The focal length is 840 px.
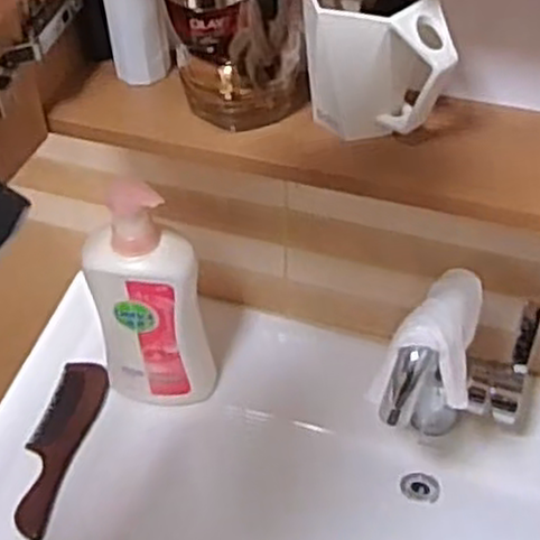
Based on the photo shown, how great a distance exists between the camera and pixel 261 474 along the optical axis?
880 millimetres

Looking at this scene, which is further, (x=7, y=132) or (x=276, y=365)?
(x=276, y=365)

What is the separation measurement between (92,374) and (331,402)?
24.9 centimetres

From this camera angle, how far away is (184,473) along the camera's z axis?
0.83m

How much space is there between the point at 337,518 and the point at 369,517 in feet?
0.10

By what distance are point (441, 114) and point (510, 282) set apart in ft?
0.68

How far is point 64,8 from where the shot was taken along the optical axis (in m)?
0.58

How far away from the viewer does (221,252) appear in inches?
33.23

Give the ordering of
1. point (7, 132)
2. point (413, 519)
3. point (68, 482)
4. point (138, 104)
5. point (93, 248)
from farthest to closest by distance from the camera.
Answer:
point (413, 519)
point (68, 482)
point (93, 248)
point (138, 104)
point (7, 132)

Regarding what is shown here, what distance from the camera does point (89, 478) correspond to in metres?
0.79

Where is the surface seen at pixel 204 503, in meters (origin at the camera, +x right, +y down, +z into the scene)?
(-0.066, 0.232, 0.846)

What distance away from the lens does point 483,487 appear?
0.82 m

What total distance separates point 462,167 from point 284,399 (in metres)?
0.39

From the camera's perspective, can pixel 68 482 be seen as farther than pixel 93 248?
Yes

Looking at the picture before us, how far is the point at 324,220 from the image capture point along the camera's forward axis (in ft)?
2.55

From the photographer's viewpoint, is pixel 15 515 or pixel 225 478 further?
pixel 225 478

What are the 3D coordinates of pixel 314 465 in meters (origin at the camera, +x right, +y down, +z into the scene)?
(0.045, 0.203, 0.887)

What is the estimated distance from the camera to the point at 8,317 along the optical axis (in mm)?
1498

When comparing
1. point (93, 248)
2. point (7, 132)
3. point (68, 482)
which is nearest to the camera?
point (7, 132)

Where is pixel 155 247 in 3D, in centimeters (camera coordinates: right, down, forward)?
(-9.5, -1.9, 69.1)

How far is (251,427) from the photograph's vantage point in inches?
34.68

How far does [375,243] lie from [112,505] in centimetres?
34.3

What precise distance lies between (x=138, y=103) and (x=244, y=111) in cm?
8.9
